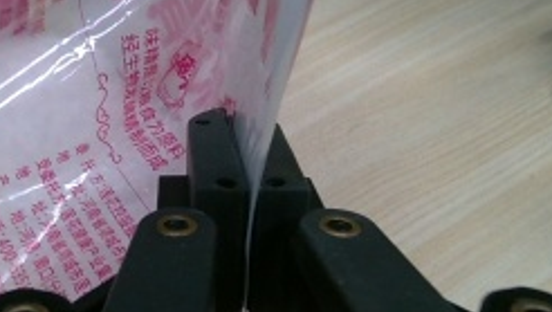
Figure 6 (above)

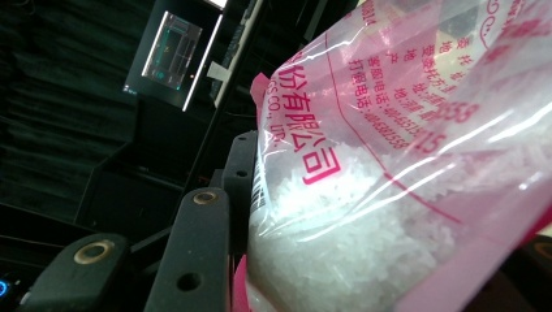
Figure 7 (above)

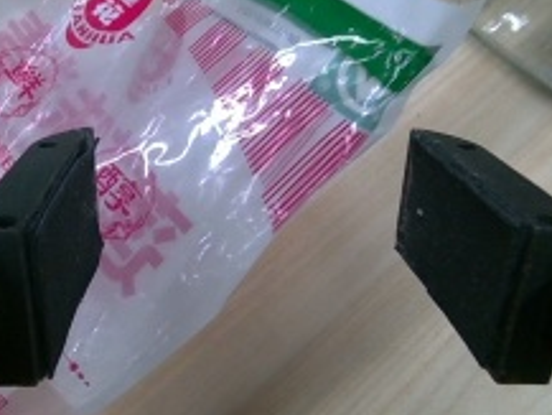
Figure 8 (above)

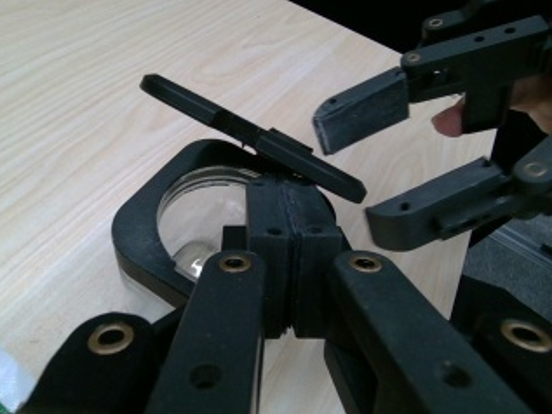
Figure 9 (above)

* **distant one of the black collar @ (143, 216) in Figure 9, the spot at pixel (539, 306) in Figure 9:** the spot at pixel (539, 306) in Figure 9
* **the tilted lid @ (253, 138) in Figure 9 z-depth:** 0.15 metres
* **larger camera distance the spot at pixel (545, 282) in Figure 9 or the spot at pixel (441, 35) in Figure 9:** the spot at pixel (545, 282) in Figure 9
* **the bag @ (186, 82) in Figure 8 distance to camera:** 0.12 metres
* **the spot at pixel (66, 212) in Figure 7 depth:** 2.21 metres
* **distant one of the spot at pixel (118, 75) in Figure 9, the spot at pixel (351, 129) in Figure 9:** the spot at pixel (118, 75) in Figure 9
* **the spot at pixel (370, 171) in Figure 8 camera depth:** 0.17 metres
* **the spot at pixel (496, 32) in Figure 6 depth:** 0.23 metres
